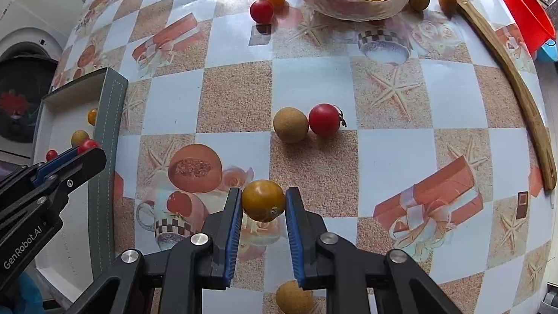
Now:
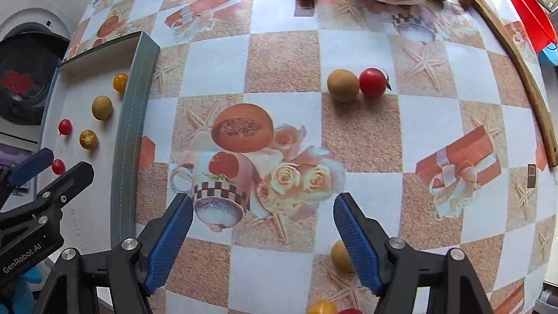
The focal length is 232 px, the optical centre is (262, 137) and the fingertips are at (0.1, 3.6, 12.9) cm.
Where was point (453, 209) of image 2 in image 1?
[420, 253]
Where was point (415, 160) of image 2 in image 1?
[373, 203]
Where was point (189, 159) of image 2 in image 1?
[150, 196]
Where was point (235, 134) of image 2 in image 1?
[188, 175]
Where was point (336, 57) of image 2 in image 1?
[289, 90]
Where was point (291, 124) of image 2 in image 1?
[239, 166]
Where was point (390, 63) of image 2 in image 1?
[350, 93]
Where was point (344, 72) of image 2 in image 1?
[290, 111]
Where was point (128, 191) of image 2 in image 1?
[105, 221]
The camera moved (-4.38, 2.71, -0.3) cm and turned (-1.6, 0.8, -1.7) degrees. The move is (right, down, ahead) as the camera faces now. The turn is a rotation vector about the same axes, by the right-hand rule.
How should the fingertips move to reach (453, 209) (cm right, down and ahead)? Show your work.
Match in image 1: (420, 253)
Lens distortion: too large to triangulate
Depth by eye: about 13.5 cm
Right of the camera: about 15.8 cm
Down from the camera: about 6.0 cm
Offset = (right, down, depth) - fingertips = (15.8, 6.0, 13.5) - (0.1, 3.6, 12.9) = (15.7, 2.4, 0.6) cm
Would closing now pinch that exact spot? no
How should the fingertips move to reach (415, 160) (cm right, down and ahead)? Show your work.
Match in image 1: (373, 203)
Lens distortion: too large to triangulate
Depth by eye: about 15.2 cm
Right of the camera: about 11.9 cm
Down from the camera: about 1.8 cm
Offset = (right, down, depth) - fingertips = (11.9, 1.8, 15.2) - (0.1, 3.6, 12.9) = (11.8, -1.8, 2.3) cm
Would closing now pinch that exact spot? no
